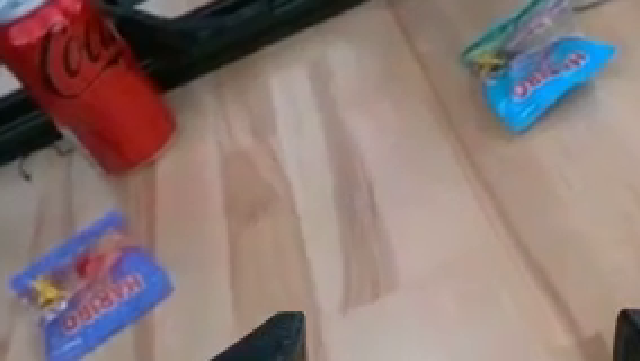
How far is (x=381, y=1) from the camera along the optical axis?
0.546 meters

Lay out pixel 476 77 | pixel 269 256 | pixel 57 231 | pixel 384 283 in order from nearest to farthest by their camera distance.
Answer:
1. pixel 384 283
2. pixel 269 256
3. pixel 476 77
4. pixel 57 231

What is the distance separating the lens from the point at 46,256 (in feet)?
1.522

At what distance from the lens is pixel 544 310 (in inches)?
11.61

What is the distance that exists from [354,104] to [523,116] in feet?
0.397

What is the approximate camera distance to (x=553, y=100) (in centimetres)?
37.2

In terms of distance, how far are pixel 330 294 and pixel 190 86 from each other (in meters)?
0.265

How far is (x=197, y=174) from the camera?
473mm

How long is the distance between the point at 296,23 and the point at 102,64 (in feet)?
0.503

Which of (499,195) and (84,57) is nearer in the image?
(499,195)

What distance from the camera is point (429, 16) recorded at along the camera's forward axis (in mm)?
501

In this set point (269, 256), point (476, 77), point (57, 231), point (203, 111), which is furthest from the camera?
point (203, 111)

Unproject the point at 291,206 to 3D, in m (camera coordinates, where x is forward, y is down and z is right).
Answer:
(0.413, 0.015, -0.014)

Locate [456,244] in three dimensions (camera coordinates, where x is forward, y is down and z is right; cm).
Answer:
(34.2, 3.0, 6.5)

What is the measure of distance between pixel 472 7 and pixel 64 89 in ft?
0.852

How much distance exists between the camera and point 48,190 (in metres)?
0.534

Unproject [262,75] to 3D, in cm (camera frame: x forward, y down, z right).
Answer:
(53.3, -7.3, -3.8)

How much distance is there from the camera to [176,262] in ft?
1.372

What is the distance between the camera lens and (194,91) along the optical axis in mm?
556

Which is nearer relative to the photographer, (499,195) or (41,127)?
(499,195)

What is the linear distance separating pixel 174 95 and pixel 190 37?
0.044 m

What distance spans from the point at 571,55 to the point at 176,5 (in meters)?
0.394

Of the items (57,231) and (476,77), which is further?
(57,231)
